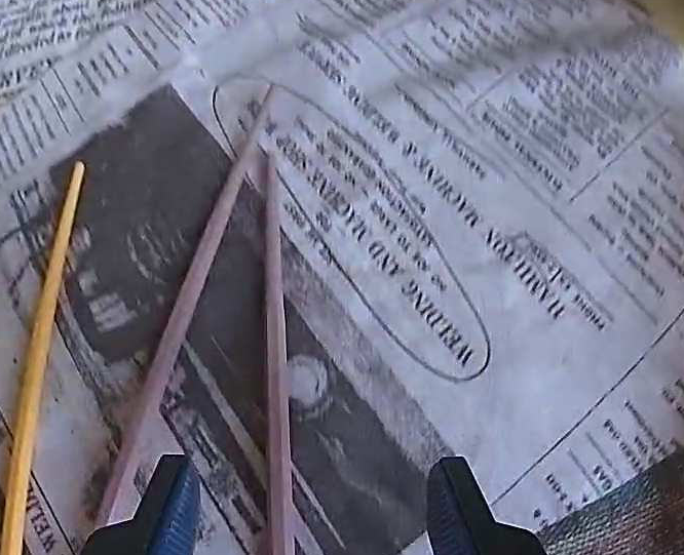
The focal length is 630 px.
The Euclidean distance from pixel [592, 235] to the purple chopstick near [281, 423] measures 0.101 meters.
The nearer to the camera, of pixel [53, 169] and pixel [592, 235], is pixel [592, 235].
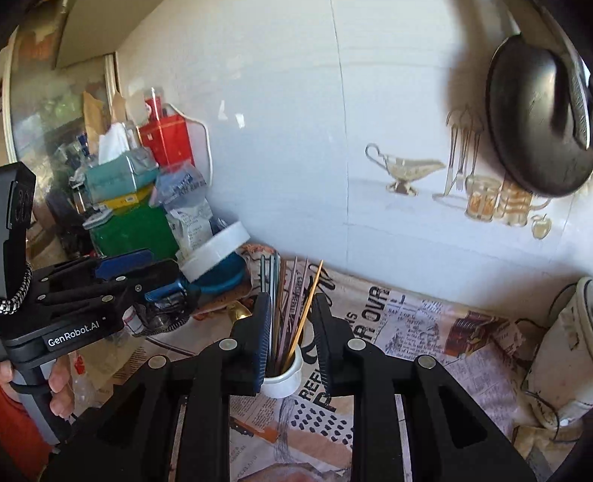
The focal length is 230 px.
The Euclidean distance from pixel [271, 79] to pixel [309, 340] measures 0.499 meters.
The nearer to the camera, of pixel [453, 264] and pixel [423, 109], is pixel [423, 109].
